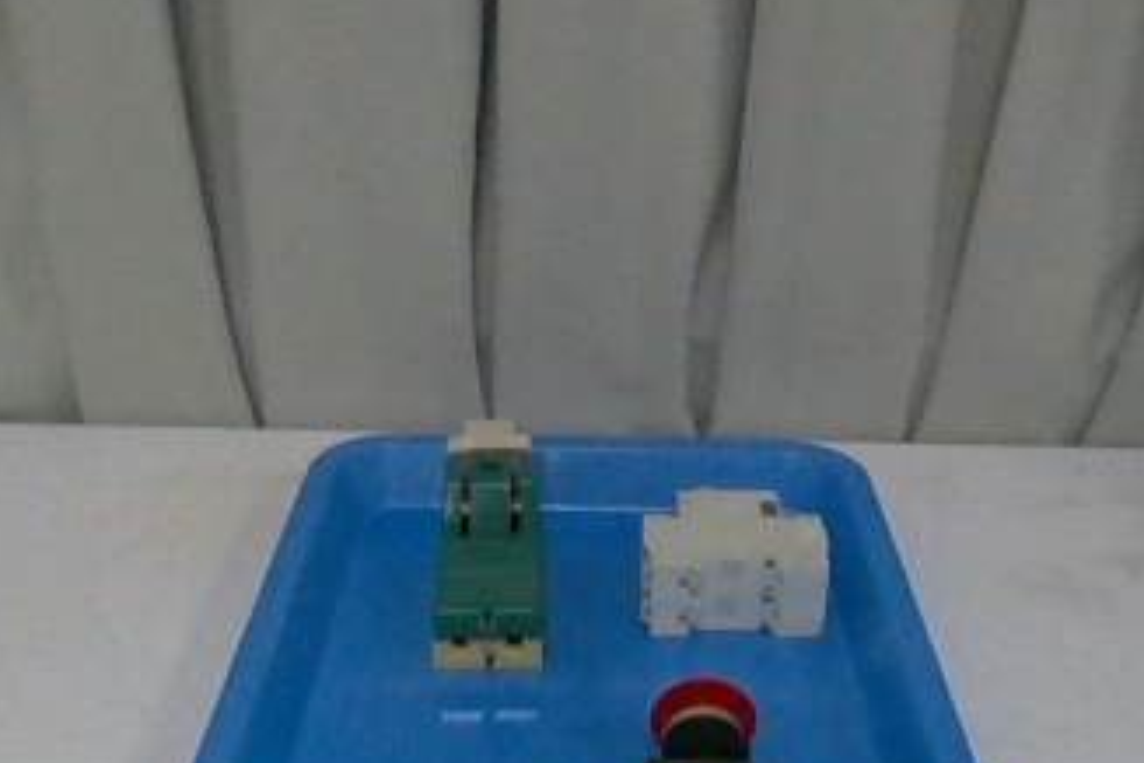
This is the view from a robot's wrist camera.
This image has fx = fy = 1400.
I need the width of the white blocky component seen at (732, 565). No need to be exact.
76 mm
what depth is the white blocky component seen at (732, 565) at
No need to be exact.
571 mm
